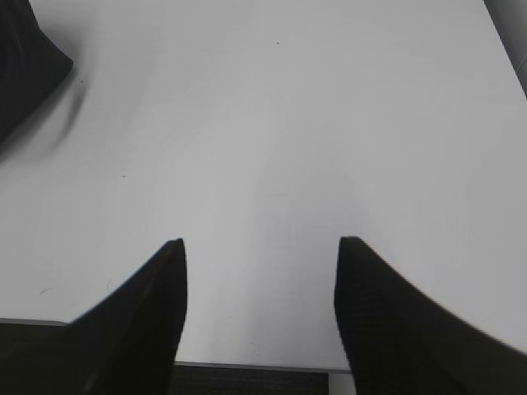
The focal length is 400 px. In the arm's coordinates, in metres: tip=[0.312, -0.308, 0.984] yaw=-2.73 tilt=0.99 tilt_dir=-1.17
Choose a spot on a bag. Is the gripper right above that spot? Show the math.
Bag: at (29, 69)
Spot straight below the gripper: (252, 373)
Error right in the image ≈ -0.222 m
Error up in the image ≈ 0.277 m
Image right, in the arm's axes = (cos(yaw), sin(yaw)) = (cos(-2.73), sin(-2.73)) = (-0.916, -0.400)
Image up, in the arm's axes = (-sin(yaw), cos(yaw)) = (0.400, -0.916)
Move = error right × image right + error up × image up = -0.222 × (-0.916, -0.400) + 0.277 × (0.400, -0.916) = (0.314, -0.165) m
Target = tip + move = (0.312, -0.308) + (0.314, -0.165) = (0.626, -0.473) m
Length of the move = √(0.314² + (-0.165)²) = 0.355 m
Lined up (within 0.02 m)? 0.355 ≥ 0.02, so no
